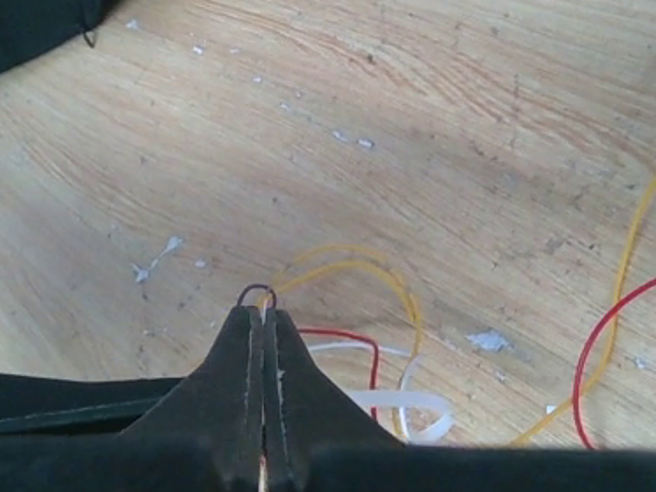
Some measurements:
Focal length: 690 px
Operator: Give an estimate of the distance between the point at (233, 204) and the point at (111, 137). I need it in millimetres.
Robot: 114
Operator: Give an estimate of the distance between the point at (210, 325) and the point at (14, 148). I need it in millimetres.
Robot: 233
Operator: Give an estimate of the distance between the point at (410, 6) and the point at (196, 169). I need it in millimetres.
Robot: 143
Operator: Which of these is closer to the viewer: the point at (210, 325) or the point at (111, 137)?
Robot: point at (210, 325)
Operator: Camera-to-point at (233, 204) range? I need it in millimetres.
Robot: 361
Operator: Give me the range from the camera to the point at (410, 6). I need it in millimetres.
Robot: 322
